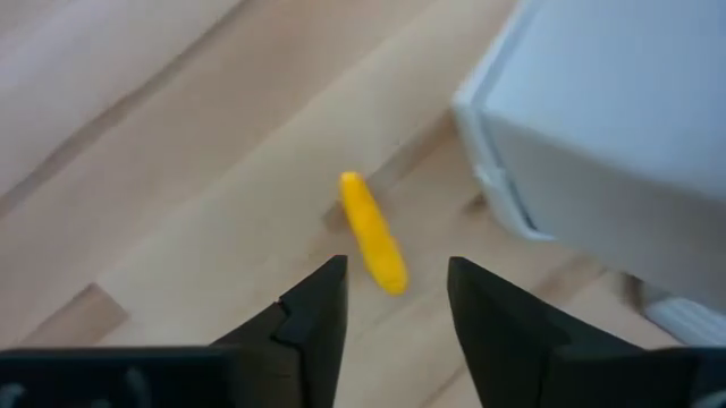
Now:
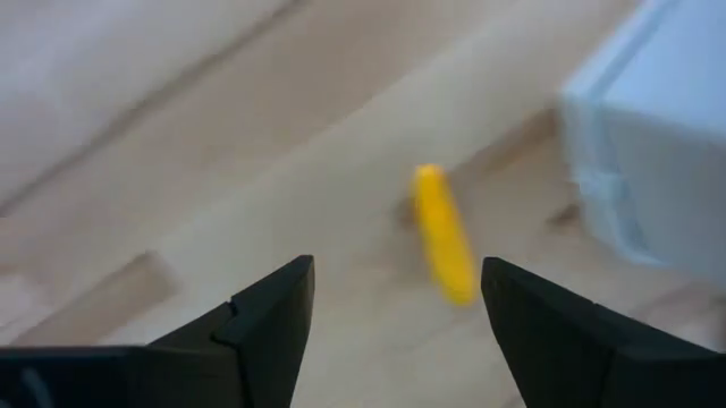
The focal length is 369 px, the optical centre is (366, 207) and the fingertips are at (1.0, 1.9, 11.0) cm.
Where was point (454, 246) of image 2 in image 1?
[383, 242]
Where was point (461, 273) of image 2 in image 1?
[391, 265]
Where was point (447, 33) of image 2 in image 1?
[350, 54]
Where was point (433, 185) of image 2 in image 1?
[356, 189]
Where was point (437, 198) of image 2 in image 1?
[361, 201]
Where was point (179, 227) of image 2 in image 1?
[121, 256]
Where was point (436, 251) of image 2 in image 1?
[366, 247]
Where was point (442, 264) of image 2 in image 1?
[374, 259]
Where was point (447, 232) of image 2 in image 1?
[375, 230]
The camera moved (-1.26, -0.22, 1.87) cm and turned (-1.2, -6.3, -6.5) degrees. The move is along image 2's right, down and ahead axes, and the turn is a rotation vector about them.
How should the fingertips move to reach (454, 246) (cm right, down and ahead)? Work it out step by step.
Match in image 1: (383, 242)
Lens distortion: small
Without the rotation = (383, 242) rotated by (1.2, 6.3, 6.5) degrees = (420, 239)
Parallax in x = 420 - 454 = -34 px
Pixels from centre = 420 - 366 = 54 px
Depth = (focal length * move right - pixels from centre * move ahead) / parallax = (369 * (-1.26) - 54 * 1.87) / (-34) = (-464.94 - 100.98) / (-34) = -565.92 / (-34) = 16.6 cm
Right of the camera = (x - centre x) * depth / focal length = (454 - 366) * 16.6 / 369 = 4.0 cm
Down from the camera = (y - centre y) * depth / focal length = (246 - 207) * 16.6 / 369 = 1.8 cm
Offset = (right, down, depth) - fingertips = (4.0, 1.8, 16.6) - (1.0, 1.9, 11.0) = (3.0, -0.1, 5.6) cm
Between the fingers? no
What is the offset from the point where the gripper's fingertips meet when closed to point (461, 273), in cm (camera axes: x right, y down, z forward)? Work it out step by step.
Match in image 1: (391, 265)
Lens distortion: small
Without the rotation = (391, 265) rotated by (1.2, 6.3, 6.5) degrees = (426, 263)
Parallax in x = 426 - 461 = -35 px
Pixels from centre = 426 - 366 = 60 px
Depth = (focal length * move right - pixels from centre * move ahead) / parallax = (369 * (-1.26) - 60 * 1.87) / (-35) = (-464.94 - 112.2) / (-35) = -577.14 / (-35) = 16.5 cm
Right of the camera = (x - centre x) * depth / focal length = (461 - 366) * 16.5 / 369 = 4.2 cm
Down from the camera = (y - centre y) * depth / focal length = (273 - 207) * 16.5 / 369 = 3.0 cm
Offset = (right, down, depth) - fingertips = (4.2, 3.0, 16.5) - (1.0, 1.9, 11.0) = (3.2, 1.1, 5.5) cm
Between the fingers? no
